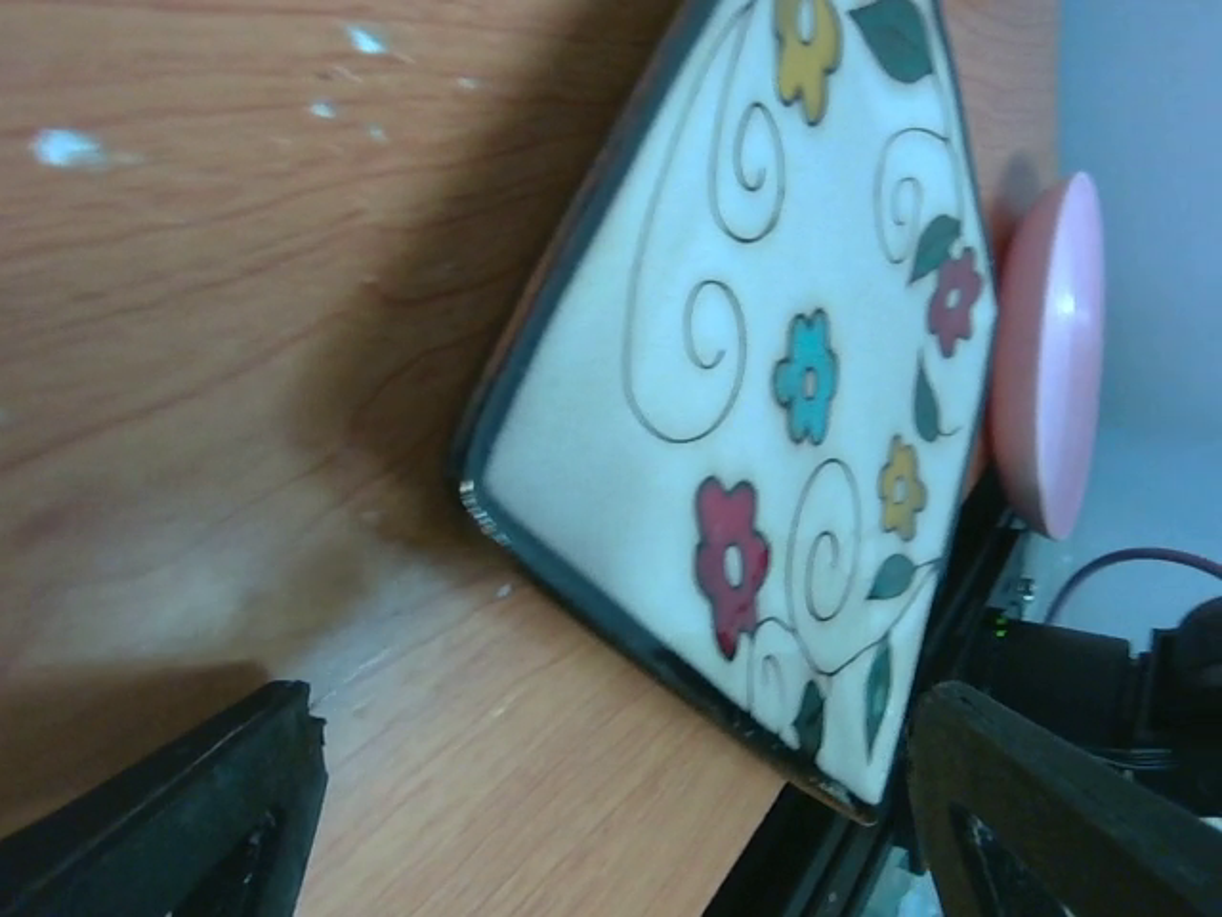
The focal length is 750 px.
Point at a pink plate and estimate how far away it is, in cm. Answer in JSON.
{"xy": [1058, 405], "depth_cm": 44.9}
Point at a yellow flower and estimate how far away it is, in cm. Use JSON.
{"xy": [902, 488], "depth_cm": 24.9}
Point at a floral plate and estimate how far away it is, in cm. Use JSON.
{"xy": [718, 430], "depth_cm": 15.7}
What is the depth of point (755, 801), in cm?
20.3
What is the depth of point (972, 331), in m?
0.29
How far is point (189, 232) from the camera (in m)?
0.08
